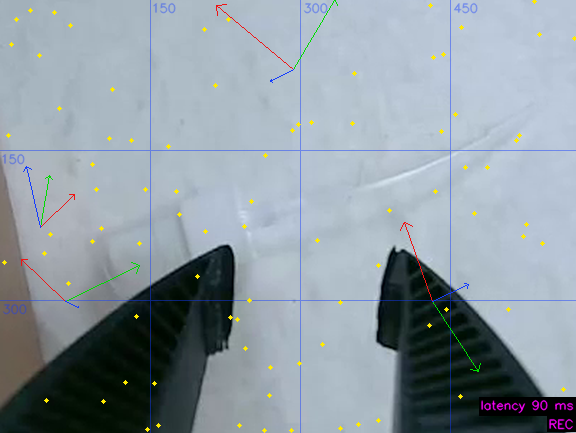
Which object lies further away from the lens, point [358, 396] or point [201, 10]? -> It would be point [201, 10].
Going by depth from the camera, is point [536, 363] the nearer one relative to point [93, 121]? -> Yes
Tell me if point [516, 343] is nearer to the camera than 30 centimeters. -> Yes
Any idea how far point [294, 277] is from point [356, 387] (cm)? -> About 3.7 centimeters.
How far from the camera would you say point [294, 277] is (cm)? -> It's 19.8 centimeters away.
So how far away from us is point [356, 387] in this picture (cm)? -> 18.4 centimeters from the camera.
